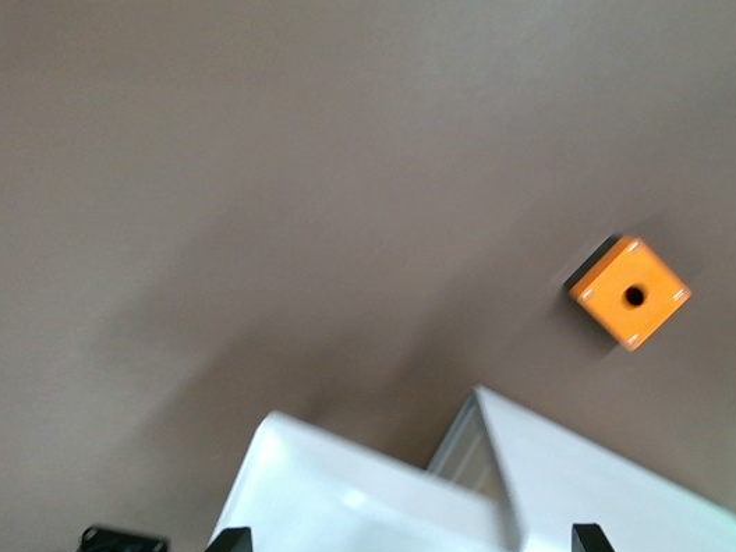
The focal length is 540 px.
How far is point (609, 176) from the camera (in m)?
0.52
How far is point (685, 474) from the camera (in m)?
0.62
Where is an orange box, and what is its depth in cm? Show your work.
Position in the image: (622, 286)
Edges: (598, 319), (658, 259)
Apparent size = sqrt((658 - 598)^2 + (319 - 259)^2) = 85 px
True size: about 7.6 cm
Distance = focal length * true size / apparent size = 540 * 7.6 / 85 = 48.3 cm
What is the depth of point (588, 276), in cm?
50.6
